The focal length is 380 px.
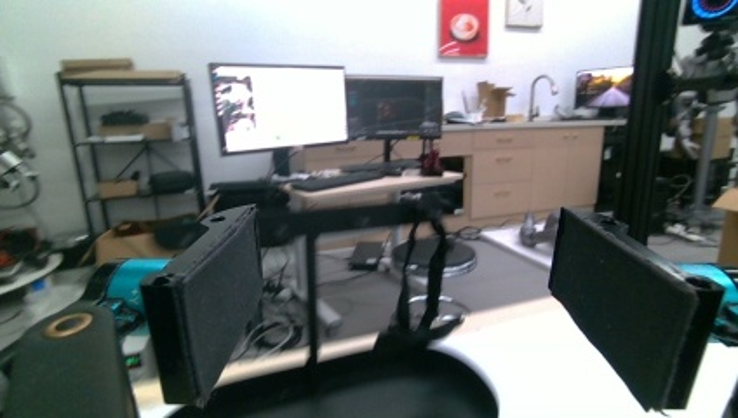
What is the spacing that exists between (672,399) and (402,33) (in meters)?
3.33

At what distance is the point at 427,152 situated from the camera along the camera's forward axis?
73.00 inches

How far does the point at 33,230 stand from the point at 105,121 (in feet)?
2.72

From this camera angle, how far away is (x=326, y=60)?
293.3cm

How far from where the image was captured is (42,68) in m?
2.43

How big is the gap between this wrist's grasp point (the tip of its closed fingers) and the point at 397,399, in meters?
0.31

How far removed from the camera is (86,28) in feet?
8.04

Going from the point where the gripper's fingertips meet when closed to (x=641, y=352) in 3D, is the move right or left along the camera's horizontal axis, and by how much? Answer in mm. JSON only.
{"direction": "right", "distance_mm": 42}

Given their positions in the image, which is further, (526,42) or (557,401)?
(526,42)

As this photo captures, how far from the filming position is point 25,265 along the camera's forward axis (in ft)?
7.00

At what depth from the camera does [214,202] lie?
2598 mm

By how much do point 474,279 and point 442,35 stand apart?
2094 millimetres

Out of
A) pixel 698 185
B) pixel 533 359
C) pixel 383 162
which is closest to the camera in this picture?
pixel 533 359

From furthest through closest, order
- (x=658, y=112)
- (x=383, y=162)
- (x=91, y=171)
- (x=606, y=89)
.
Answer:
(x=606, y=89)
(x=91, y=171)
(x=383, y=162)
(x=658, y=112)

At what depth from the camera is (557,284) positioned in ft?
0.34

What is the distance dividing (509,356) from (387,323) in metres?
1.35

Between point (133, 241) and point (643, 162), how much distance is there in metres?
2.48

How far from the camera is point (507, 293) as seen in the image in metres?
2.01

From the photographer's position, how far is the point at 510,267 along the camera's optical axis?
2.34 metres

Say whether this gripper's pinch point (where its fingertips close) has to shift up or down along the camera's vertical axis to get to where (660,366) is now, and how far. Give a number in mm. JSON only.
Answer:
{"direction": "down", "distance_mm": 21}

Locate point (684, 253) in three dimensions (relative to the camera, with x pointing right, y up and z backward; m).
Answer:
(2.086, -0.293, -2.477)

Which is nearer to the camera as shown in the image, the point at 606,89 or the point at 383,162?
the point at 383,162

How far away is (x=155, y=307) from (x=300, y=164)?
256.0 cm

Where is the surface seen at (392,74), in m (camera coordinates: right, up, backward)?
(0.191, 1.114, -3.113)

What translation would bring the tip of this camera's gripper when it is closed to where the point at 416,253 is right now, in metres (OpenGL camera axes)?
(0.164, -0.155, -1.274)

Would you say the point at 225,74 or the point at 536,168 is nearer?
the point at 225,74

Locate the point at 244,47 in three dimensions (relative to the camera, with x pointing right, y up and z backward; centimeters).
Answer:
(-91.0, 117.6, -274.4)
